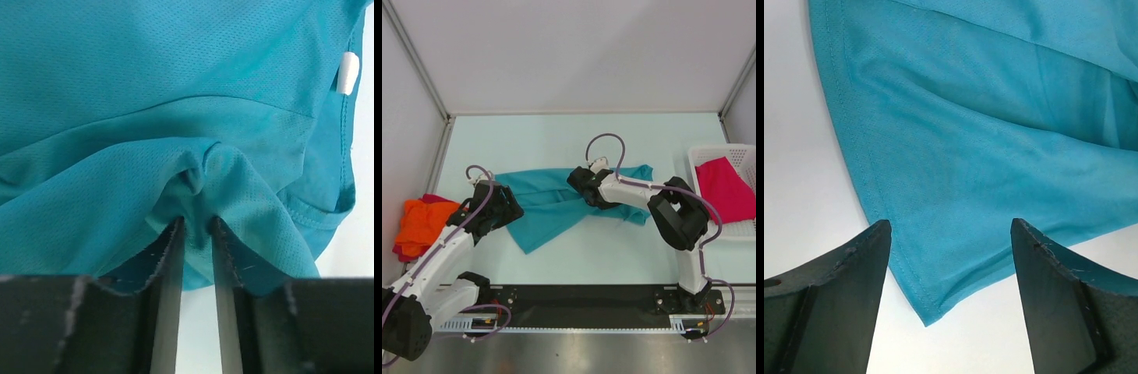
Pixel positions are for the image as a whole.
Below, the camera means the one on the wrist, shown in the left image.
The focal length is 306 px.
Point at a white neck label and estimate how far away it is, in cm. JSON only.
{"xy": [347, 74], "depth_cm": 19.5}
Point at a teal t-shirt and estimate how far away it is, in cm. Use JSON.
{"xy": [103, 117], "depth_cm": 12.5}
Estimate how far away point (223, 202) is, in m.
0.147
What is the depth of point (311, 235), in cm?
20.7
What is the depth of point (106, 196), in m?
0.118
